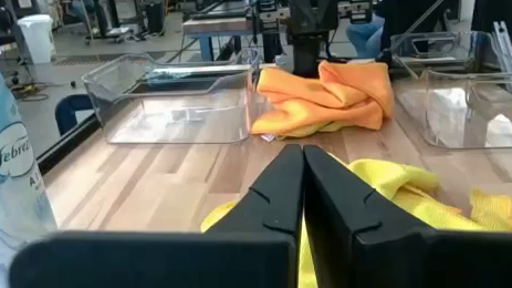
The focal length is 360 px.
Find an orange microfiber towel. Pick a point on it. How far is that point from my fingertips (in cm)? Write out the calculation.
Where the fingertips would meet: pixel (305, 163), depth ~ 11.0 cm
Orange microfiber towel: pixel (344, 99), depth ~ 52.0 cm
Ahead = object depth - fingertip depth = 52.0 - 11.0 = 41.0 cm
Right of the fingertips ~ 9.4 cm
Down from the fingertips ~ -2.2 cm
Straight-line distance = sqrt(ahead**2 + right**2 + down**2) = sqrt(41.0**2 + 9.4**2 + (-2.2)**2) = 42.1 cm
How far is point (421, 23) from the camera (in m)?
0.695
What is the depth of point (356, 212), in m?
0.065
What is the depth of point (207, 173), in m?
0.460
